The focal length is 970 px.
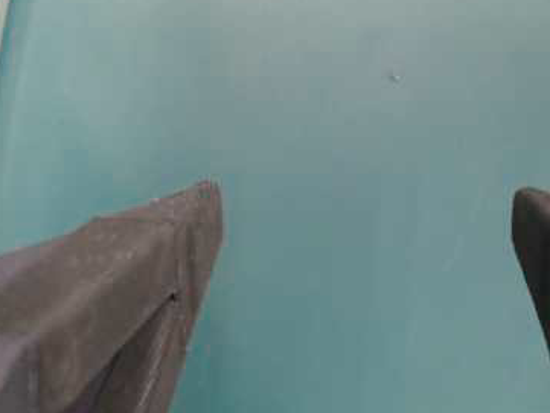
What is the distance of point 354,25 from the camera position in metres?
0.294

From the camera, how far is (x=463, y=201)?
27.0 centimetres

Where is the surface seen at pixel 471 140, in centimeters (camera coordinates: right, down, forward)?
(5.7, -1.9, 27.7)

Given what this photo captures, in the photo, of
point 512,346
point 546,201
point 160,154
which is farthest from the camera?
point 160,154

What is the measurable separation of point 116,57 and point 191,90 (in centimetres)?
2.6

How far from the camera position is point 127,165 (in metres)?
0.285

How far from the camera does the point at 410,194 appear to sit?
0.273 meters

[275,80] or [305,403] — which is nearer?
[305,403]

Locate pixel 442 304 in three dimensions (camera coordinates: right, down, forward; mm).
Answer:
(45, 26, 261)

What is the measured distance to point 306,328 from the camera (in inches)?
10.33

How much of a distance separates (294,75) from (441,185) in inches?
2.19

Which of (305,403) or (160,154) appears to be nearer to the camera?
(305,403)

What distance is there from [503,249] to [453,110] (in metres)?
0.045

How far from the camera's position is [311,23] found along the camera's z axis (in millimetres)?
296

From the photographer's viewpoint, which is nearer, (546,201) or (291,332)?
(546,201)

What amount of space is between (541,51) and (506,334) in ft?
0.288

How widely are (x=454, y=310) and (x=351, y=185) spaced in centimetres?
4.6

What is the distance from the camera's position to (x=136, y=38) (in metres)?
0.300

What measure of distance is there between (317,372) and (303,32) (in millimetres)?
104

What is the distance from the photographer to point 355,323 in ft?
0.857

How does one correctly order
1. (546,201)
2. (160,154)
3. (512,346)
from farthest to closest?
(160,154)
(512,346)
(546,201)

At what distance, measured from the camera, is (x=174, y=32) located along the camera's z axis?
29.9 cm

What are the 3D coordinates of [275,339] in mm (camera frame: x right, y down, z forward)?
(0, 36, 262)
